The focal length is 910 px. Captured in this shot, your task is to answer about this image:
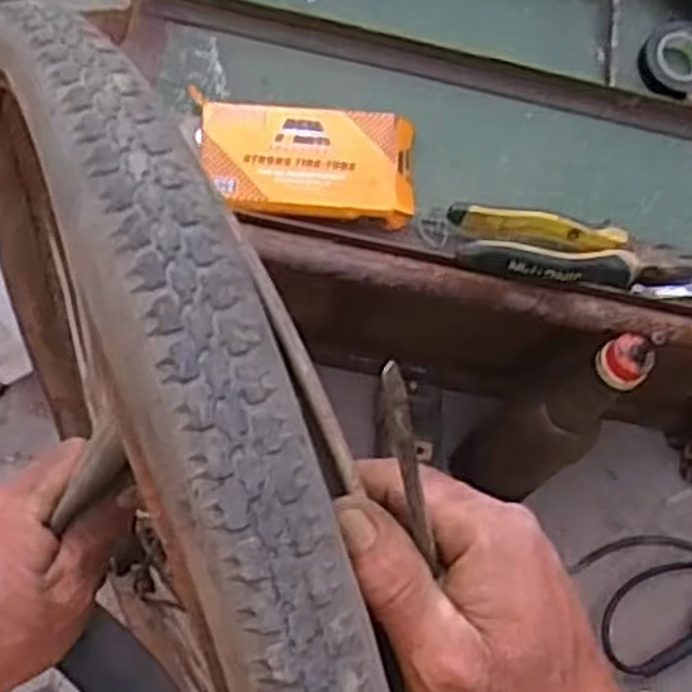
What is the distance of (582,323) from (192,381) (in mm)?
424

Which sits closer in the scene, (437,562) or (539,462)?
(437,562)

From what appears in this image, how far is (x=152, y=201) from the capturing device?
0.30 meters

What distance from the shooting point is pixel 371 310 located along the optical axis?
84.9 cm

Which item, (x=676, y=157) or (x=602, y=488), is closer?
(x=676, y=157)

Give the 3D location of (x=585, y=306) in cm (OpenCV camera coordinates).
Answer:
(17.0, -2.8, 63.9)

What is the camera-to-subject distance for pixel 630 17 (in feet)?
2.35

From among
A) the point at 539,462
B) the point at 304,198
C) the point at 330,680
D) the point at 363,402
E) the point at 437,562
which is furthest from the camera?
the point at 363,402

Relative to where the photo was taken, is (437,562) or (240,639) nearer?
(240,639)

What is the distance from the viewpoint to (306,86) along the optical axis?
687 millimetres

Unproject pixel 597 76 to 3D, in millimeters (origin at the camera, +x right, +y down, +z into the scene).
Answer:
(197, -210, 711)

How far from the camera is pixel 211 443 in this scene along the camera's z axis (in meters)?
0.27

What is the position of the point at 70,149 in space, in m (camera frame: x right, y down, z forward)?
(-0.094, -0.067, 0.315)

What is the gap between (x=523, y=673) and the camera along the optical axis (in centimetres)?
28.1

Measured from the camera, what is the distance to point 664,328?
2.093ft

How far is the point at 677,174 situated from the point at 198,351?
530 mm

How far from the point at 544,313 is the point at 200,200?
1.267ft

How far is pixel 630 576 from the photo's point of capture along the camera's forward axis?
2.823ft

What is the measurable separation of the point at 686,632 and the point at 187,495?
698 millimetres

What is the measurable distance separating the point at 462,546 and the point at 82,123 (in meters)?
0.19

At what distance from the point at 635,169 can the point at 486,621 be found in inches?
19.57

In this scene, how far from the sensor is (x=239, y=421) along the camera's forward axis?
273 mm

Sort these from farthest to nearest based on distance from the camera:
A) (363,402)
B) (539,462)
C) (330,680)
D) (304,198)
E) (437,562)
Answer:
1. (363,402)
2. (539,462)
3. (304,198)
4. (437,562)
5. (330,680)
